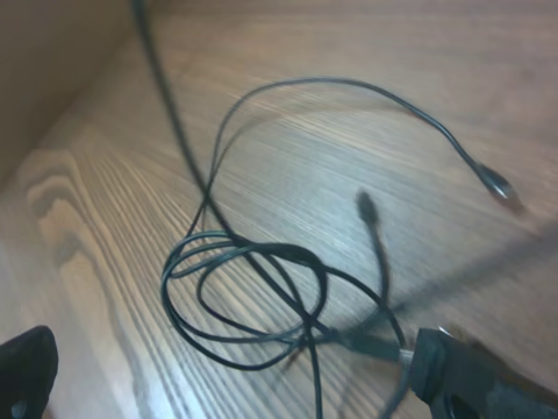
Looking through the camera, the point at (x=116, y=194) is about 0.42 metres away.
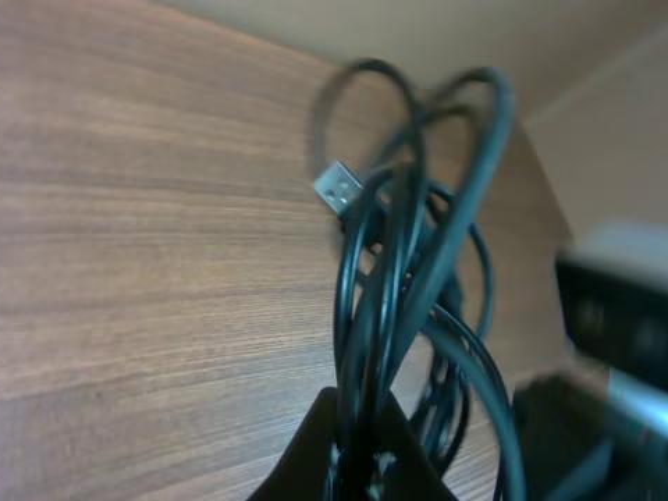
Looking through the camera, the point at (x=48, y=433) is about 0.29 metres away.
